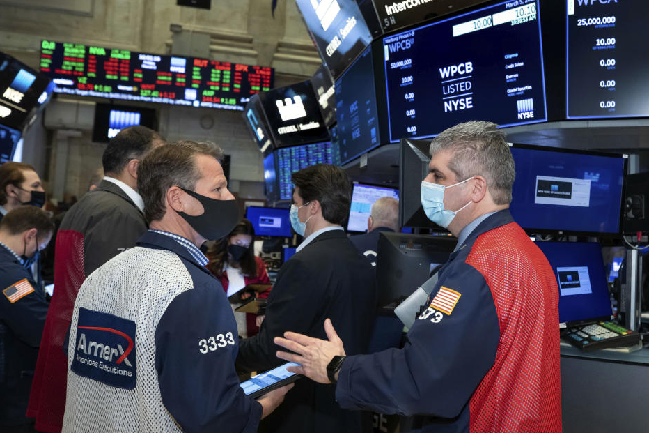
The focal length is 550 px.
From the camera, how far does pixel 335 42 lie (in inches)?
193

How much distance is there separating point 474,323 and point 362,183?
14.7 ft

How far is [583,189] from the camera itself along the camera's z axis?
2.82 meters

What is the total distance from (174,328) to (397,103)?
3.11 metres

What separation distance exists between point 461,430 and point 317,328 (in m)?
0.91

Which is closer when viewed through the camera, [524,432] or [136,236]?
[524,432]

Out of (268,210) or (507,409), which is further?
(268,210)

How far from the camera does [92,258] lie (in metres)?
2.26

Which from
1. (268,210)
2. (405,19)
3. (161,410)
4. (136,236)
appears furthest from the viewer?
(268,210)

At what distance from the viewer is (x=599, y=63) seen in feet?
10.1

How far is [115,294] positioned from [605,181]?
98.4 inches

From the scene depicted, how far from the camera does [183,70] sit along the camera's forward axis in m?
10.9

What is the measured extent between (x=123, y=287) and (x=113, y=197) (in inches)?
43.5

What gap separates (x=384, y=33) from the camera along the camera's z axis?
4.07m

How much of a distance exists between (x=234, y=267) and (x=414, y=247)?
2089mm

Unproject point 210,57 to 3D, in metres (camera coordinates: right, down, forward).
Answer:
(-2.48, -3.46, 12.06)

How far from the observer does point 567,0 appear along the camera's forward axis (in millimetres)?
3106

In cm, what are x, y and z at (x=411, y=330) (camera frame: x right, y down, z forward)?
(23, 30, 146)

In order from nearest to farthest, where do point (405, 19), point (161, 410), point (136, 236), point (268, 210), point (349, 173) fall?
point (161, 410)
point (136, 236)
point (405, 19)
point (349, 173)
point (268, 210)

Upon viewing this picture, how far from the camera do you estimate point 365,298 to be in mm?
2398

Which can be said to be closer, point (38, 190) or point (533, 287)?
point (533, 287)

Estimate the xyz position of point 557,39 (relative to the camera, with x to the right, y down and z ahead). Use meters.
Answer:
(1.33, -1.01, 3.15)

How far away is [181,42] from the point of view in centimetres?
1195
